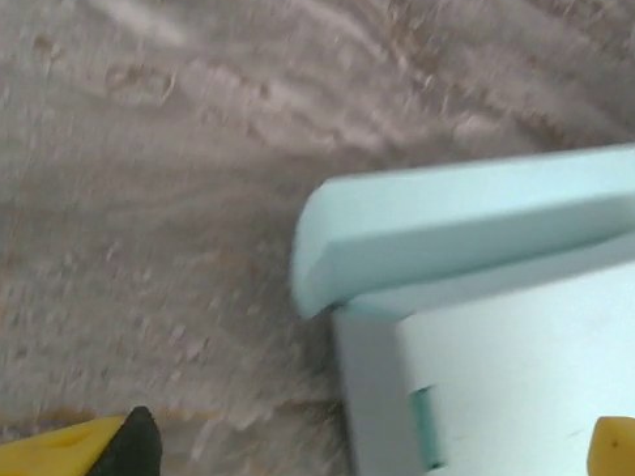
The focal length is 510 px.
Does the gap between the lens and the paper box near (563, 370) exceed 30 cm? No.
Range to the desk near (197, 135)? 18.5 cm.
For the log: distance between the paper box near (563, 370) and the point at (4, 130)? 17.9 cm.
Checking: how far is the point at (625, 130) from my camera right now? 28.6 cm.
